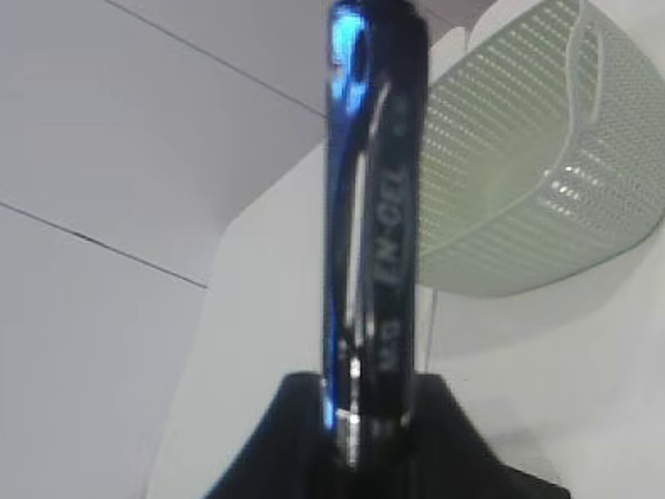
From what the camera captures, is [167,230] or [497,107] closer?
[497,107]

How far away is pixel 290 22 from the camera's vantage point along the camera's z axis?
1409 millimetres

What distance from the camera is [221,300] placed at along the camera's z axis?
111.4cm

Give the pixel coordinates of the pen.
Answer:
[372, 177]

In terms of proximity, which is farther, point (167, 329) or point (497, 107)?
point (167, 329)

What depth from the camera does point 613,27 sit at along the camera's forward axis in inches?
18.67

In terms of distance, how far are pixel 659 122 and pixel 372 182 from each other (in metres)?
0.431

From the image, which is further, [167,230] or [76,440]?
[167,230]

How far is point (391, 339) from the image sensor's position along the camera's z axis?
0.304 ft

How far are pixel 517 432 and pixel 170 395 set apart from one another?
27.11 inches

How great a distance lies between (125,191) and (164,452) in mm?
360

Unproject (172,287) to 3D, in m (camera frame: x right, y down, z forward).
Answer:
(-0.222, 0.052, 1.157)

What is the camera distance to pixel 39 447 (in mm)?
1008

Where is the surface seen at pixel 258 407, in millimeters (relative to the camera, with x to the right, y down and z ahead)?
(-76, 162, 865)

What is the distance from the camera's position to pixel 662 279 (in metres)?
0.455

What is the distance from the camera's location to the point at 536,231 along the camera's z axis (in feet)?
1.519

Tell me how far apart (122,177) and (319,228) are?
0.376 meters

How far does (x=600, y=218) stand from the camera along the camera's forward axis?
45.7 cm
